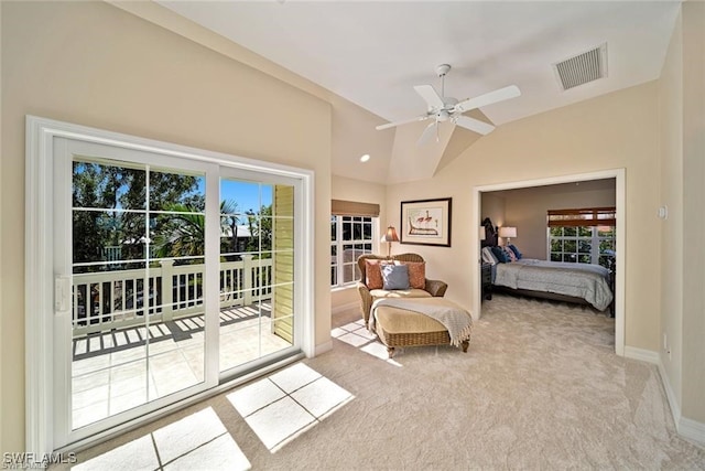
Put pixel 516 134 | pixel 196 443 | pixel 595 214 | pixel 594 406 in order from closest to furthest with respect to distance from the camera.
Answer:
1. pixel 196 443
2. pixel 594 406
3. pixel 516 134
4. pixel 595 214

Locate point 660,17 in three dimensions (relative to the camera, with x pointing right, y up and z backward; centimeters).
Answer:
(232, 165, -203)

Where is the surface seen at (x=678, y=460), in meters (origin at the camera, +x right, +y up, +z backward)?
(2.00, -1.38, -1.66)

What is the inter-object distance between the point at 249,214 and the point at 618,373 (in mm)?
3960

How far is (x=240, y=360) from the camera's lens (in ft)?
8.63

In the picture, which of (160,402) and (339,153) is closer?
(160,402)

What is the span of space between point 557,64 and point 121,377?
4600 millimetres

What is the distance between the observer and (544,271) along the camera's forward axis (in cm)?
514

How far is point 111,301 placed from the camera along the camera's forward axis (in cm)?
192

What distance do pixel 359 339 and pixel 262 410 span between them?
159 cm

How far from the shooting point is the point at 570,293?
4766mm

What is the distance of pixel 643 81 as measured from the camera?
2857 mm

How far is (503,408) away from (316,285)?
6.65 ft

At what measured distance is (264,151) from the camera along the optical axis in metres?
2.60

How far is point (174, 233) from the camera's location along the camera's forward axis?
2.16m

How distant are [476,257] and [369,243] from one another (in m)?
1.99

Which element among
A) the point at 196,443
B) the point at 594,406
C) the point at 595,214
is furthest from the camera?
the point at 595,214

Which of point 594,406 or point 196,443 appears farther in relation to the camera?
point 594,406

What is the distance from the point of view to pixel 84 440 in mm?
1771

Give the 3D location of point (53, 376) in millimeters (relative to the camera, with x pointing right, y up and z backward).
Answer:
(-1867, -880, -1679)

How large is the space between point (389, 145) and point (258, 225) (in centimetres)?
270

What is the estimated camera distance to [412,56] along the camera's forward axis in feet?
7.97

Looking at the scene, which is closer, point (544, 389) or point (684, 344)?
point (684, 344)
